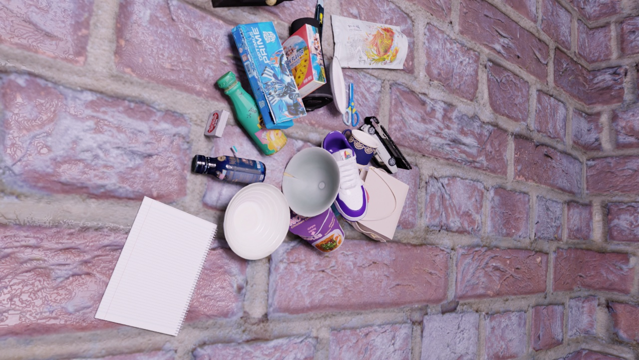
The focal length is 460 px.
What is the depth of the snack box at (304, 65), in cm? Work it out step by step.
Endpoints: (297, 30), (317, 88)
Physical size ~ 14.7 cm
Size in pixels = sqrt((317 - 297)**2 + (88 - 30)**2) = 61 px
Distance from the camera = focal length * physical size / size in pixels = 460 * 14.7 / 61 = 110.9 cm
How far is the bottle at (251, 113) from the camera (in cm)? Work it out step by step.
Endpoints: (219, 78), (279, 150)
Physical size ~ 21.8 cm
Size in pixels = sqrt((279 - 219)**2 + (150 - 78)**2) = 94 px
Distance from the camera = focal length * physical size / size in pixels = 460 * 21.8 / 94 = 106.7 cm
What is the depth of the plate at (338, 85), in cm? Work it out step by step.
Endpoints: (333, 56), (342, 114)
Physical size ~ 15.7 cm
Size in pixels = sqrt((342 - 333)**2 + (114 - 56)**2) = 59 px
Distance from the camera = focal length * physical size / size in pixels = 460 * 15.7 / 59 = 122.4 cm
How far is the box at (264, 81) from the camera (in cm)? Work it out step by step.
Endpoints: (250, 23), (288, 128)
Physical size ~ 25.3 cm
Size in pixels = sqrt((288 - 250)**2 + (128 - 23)**2) = 112 px
Distance from the camera = focal length * physical size / size in pixels = 460 * 25.3 / 112 = 103.9 cm
